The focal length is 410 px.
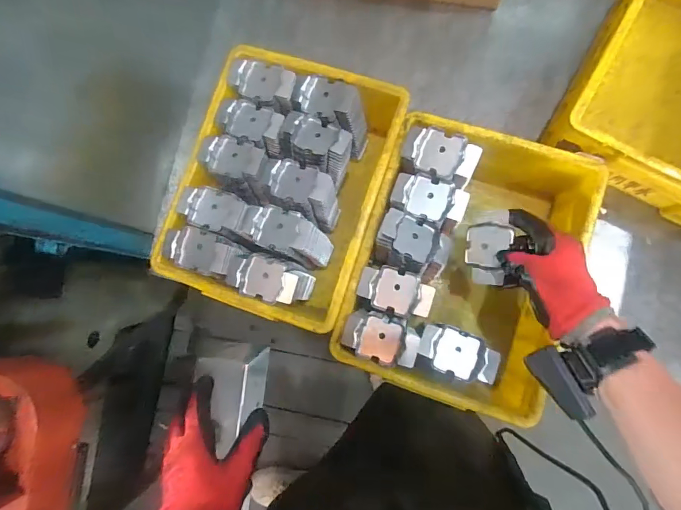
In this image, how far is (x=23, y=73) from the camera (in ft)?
1.345

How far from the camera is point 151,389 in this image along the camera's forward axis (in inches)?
44.32

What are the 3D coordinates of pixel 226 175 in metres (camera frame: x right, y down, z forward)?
(-0.150, -0.105, 0.540)

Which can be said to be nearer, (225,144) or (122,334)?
(225,144)

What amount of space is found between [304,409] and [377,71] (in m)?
0.972

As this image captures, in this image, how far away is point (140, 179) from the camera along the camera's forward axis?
62.6 centimetres

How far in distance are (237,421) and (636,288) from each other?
97.2 cm

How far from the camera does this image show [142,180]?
2.067ft

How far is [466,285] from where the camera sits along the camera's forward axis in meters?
0.618

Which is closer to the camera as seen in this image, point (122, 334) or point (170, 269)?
point (170, 269)

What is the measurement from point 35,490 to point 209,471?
26.0 cm

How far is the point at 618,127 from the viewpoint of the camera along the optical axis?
60.8 centimetres

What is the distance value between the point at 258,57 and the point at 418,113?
0.763 feet

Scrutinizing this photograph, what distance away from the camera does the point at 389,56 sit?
681mm

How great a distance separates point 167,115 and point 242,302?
12.74 inches

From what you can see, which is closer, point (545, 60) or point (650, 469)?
point (650, 469)

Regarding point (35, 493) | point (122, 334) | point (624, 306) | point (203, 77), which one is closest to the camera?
point (35, 493)

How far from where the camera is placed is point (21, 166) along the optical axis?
0.441 m

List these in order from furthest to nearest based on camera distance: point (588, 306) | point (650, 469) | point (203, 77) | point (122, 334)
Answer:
point (122, 334)
point (203, 77)
point (588, 306)
point (650, 469)

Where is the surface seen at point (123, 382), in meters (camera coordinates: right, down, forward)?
(-0.536, 0.316, 1.022)

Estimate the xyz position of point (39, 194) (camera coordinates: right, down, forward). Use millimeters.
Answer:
(-351, -71, 477)

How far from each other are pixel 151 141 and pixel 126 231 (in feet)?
0.469

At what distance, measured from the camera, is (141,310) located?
3.293ft
